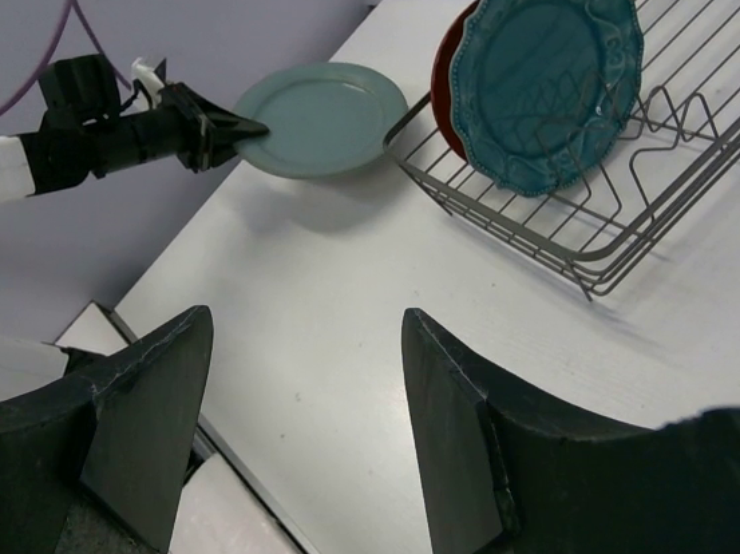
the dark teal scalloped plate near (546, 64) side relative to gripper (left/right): right
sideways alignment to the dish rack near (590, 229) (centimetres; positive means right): 24.4
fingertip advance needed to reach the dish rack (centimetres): 24.0
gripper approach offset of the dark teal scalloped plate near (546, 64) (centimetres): 34.2
